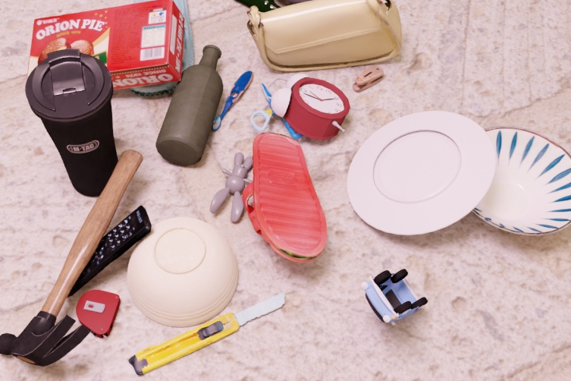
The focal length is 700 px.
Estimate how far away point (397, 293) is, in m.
0.828
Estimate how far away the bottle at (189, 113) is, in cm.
105.9
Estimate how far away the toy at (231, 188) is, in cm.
100.2
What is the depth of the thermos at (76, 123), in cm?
93.3
